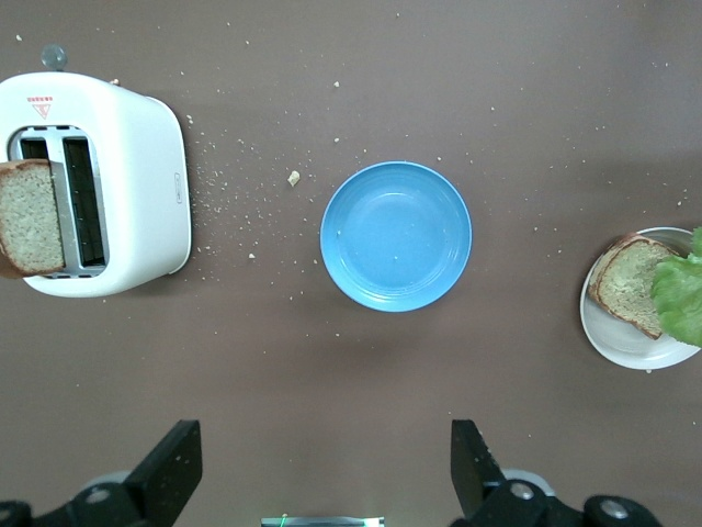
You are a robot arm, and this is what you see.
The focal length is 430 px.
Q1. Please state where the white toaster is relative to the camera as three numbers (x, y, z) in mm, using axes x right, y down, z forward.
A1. (-237, -125, 411)

